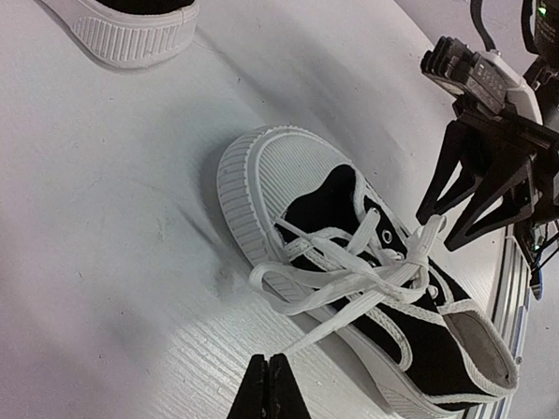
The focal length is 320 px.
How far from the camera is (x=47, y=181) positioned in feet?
0.444

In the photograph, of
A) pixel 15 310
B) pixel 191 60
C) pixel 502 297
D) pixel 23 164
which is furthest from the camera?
pixel 502 297

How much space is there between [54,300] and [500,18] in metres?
0.724

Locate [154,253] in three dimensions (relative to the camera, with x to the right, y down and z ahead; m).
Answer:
(-0.065, 0.023, 0.156)

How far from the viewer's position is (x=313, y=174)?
0.176 meters

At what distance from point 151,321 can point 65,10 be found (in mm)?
201

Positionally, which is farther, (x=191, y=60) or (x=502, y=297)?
(x=502, y=297)

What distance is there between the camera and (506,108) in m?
0.182

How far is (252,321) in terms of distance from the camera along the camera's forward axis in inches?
6.74

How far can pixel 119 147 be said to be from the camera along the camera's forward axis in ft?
0.532

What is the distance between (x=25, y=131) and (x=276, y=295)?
0.167m

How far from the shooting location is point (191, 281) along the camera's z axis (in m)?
0.161

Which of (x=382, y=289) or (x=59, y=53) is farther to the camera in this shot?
(x=59, y=53)

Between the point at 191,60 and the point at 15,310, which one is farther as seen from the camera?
the point at 191,60

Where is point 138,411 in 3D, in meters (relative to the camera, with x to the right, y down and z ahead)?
(-0.068, 0.100, 0.124)

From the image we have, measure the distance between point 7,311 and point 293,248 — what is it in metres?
0.146

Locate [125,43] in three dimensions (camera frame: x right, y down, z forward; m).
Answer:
(-0.090, -0.096, 0.153)

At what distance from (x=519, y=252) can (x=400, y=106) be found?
0.302 m

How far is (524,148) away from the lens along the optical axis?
16.2 centimetres

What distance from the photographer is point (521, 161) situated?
0.527ft

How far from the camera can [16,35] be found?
5.53 inches

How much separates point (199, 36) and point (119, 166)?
0.129 m

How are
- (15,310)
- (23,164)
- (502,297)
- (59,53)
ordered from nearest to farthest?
(15,310) → (23,164) → (59,53) → (502,297)
